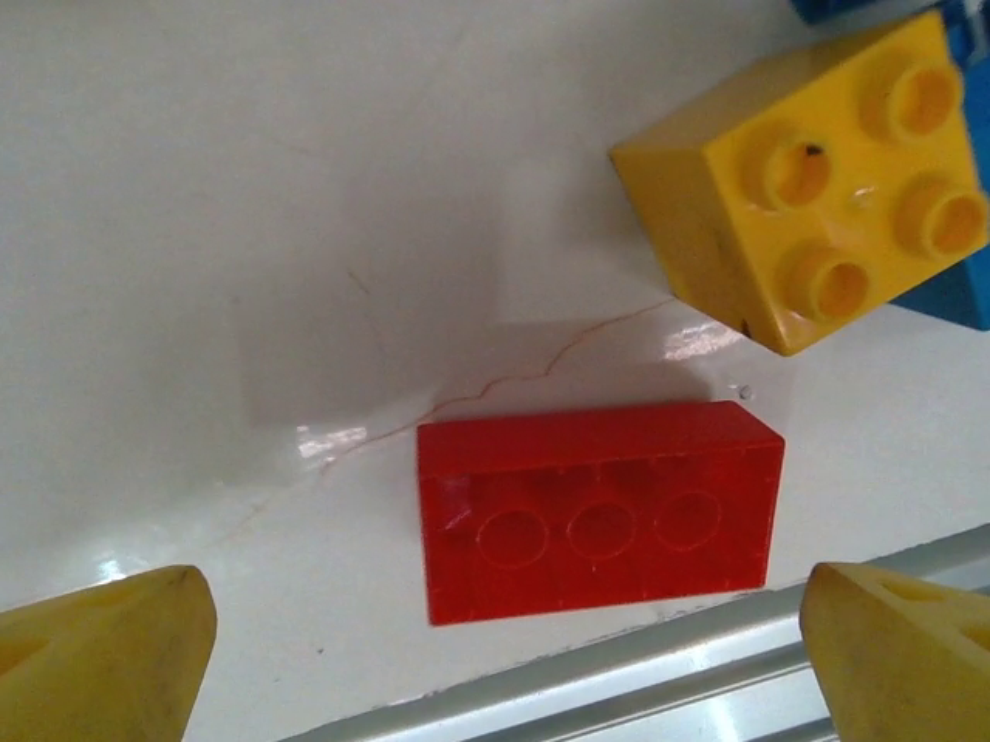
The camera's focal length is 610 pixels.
[request] If you rotated this photo by 180 degrees, would the red brick at pixel (x=596, y=510) be the lower of the two, compared with the yellow brick at pixel (x=805, y=178)?
A. no
B. yes
[reply] A
[request] If a torch held at the camera lights two identical objects, which ends up lit more weakly, the yellow brick at pixel (x=805, y=178) or the red brick at pixel (x=596, y=510)?
A. the yellow brick
B. the red brick
[reply] B
[request] Of the red brick at pixel (x=596, y=510) and the yellow brick at pixel (x=805, y=178), how many sit further left in the photo than the yellow brick at pixel (x=805, y=178): none or one?
A. none
B. one
[reply] B
[request] If the robot exchanged the positions of the yellow brick at pixel (x=805, y=178) and the red brick at pixel (x=596, y=510), would the red brick at pixel (x=596, y=510) appear on the right or left of the yellow brick at pixel (x=805, y=178)?
A. right
B. left
[reply] A
[request] If you spun the picture half a turn, which of the red brick at pixel (x=596, y=510) or the yellow brick at pixel (x=805, y=178) would sit higher in the frame?
A. the yellow brick
B. the red brick
[reply] B
[request] Suppose someone insists the yellow brick at pixel (x=805, y=178) is not farther from the camera than the red brick at pixel (x=596, y=510). Are they right or wrong?
A. wrong
B. right
[reply] B
